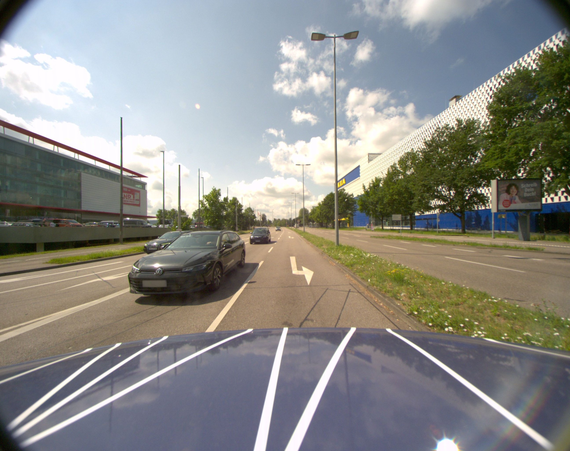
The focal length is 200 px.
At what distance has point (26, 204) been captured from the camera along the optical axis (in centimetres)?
5219

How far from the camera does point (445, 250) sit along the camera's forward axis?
13514 mm

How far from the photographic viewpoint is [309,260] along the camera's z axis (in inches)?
389

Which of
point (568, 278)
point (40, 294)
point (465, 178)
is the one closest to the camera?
point (40, 294)

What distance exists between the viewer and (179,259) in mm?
4868

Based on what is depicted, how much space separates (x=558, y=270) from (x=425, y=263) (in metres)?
4.03

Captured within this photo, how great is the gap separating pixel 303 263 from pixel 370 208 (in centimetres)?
4824

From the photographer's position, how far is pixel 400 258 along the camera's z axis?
33.1ft

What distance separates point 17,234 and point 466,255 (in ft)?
103

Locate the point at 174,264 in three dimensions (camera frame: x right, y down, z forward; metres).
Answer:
(-2.57, 0.83, 4.60)

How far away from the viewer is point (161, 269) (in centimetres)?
421

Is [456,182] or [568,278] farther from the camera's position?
[456,182]

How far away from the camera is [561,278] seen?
6.23 m

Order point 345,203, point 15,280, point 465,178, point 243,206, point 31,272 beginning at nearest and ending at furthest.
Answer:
point 15,280
point 31,272
point 465,178
point 243,206
point 345,203

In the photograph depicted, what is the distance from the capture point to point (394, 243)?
61.3ft

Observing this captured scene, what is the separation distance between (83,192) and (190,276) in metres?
100

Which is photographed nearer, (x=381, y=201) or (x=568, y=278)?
(x=568, y=278)

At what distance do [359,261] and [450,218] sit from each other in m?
52.5

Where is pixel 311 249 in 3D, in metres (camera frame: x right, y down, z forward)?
(1.81, 1.55, 14.26)

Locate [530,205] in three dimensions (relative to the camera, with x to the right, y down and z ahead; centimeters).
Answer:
(2091, -187, 1716)

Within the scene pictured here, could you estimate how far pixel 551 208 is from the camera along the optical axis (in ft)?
97.6

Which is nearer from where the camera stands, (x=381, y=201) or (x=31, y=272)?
(x=31, y=272)

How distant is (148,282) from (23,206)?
8216 cm
